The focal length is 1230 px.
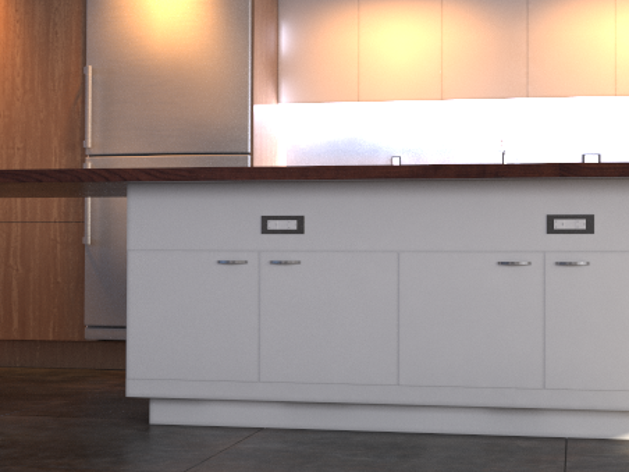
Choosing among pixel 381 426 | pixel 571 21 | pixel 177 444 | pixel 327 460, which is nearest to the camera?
pixel 327 460

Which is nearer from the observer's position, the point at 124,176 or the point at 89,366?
the point at 124,176

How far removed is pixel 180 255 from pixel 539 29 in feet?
10.5

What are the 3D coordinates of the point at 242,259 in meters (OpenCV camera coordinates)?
(-0.26, 0.09, 4.56)

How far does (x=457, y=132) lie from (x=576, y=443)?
11.0ft

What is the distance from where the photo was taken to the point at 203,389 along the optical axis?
4.58 metres

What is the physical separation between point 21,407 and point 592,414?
2.37 meters

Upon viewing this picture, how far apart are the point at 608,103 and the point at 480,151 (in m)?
0.78

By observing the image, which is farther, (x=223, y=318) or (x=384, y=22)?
(x=384, y=22)

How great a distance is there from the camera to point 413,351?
4.42 m

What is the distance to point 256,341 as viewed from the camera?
14.9ft

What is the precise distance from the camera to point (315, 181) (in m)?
4.50

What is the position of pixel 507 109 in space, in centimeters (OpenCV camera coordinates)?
(113, -74, 724)

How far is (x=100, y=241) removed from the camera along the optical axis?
6867 millimetres

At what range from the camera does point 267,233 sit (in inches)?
179

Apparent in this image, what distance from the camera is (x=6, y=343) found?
23.2 ft

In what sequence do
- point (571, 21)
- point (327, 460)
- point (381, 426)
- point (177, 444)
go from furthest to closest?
point (571, 21)
point (381, 426)
point (177, 444)
point (327, 460)

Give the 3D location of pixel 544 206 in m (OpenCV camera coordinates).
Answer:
(0.81, -0.10, 4.33)

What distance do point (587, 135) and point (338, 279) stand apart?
123 inches

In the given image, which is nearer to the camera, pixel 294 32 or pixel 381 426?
pixel 381 426

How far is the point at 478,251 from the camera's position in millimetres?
4383

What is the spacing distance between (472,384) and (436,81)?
3.06 meters

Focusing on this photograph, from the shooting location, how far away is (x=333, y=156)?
293 inches
